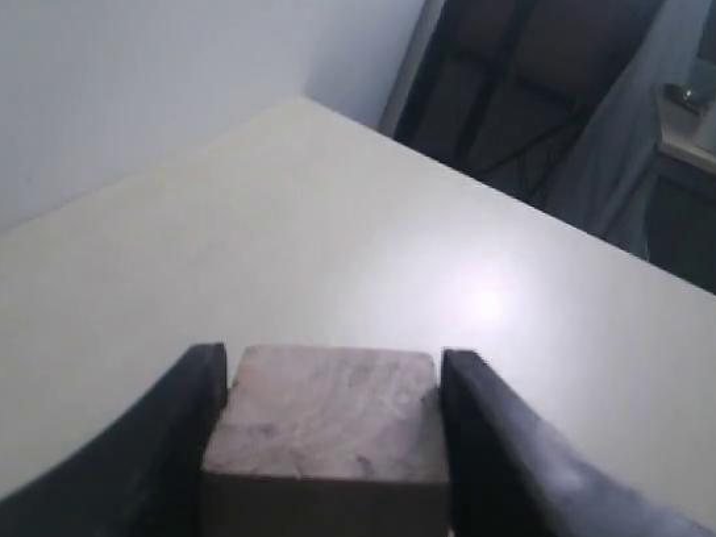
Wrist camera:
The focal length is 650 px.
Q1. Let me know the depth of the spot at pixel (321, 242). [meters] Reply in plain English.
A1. 0.700 m from the camera.

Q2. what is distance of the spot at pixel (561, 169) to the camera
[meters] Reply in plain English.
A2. Roughly 2.699 m from the viewpoint.

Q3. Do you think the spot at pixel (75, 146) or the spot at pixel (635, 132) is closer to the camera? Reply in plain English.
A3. That's the spot at pixel (75, 146).

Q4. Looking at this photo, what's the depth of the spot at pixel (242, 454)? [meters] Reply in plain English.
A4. About 0.090 m from the camera.

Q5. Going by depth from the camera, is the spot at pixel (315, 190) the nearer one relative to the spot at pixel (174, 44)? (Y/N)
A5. N

